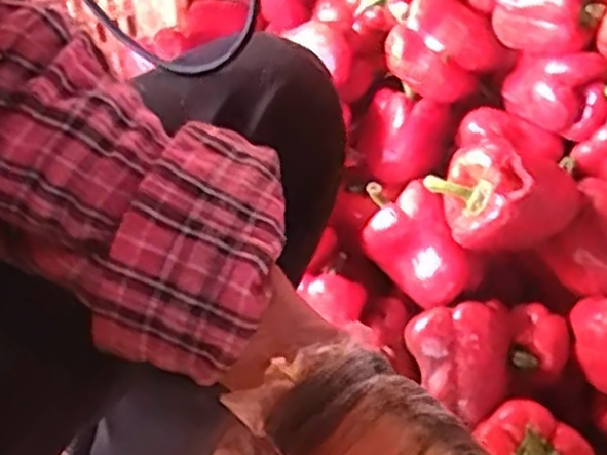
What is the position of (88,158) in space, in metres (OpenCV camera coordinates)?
(-0.091, -0.028, 0.346)

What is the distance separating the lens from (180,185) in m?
0.346

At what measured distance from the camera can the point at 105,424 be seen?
0.593 meters

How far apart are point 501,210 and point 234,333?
0.392 m

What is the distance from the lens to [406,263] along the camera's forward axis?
74.5cm

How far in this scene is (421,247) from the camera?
0.734m

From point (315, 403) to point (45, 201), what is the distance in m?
0.143

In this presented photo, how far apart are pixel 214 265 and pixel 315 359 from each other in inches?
2.31

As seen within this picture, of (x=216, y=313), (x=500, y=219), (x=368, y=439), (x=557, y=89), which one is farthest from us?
(x=557, y=89)

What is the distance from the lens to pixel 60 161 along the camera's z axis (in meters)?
0.346

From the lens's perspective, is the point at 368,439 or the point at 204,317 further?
the point at 204,317

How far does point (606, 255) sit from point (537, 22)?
21.9 cm

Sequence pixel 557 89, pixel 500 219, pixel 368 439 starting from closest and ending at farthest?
pixel 368 439 < pixel 500 219 < pixel 557 89

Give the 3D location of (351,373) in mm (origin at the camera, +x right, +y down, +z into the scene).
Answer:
(20, 60, 318)

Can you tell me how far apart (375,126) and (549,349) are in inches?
11.25

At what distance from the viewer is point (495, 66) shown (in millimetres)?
807

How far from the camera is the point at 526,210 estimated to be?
678 mm

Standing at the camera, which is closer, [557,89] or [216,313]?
[216,313]

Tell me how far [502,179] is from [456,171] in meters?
0.050

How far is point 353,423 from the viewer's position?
11.93 inches

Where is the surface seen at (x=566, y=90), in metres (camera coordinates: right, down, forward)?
(0.245, -0.126, 0.736)

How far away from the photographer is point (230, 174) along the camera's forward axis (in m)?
0.359
